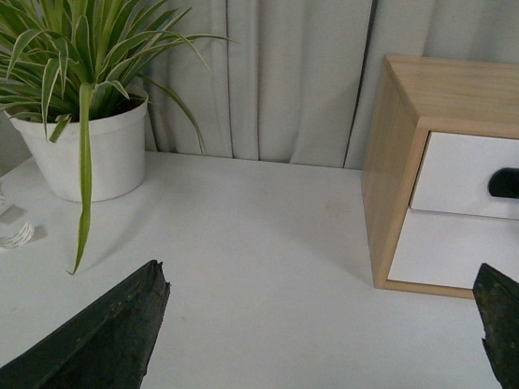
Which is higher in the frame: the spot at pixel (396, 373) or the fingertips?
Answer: The fingertips.
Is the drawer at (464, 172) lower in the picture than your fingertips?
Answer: No.
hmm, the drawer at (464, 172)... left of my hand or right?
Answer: Right.
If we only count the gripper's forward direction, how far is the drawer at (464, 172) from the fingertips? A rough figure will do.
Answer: 23 cm.
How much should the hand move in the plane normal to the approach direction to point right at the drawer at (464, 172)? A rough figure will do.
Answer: Right: 16 cm, down: 7 cm.
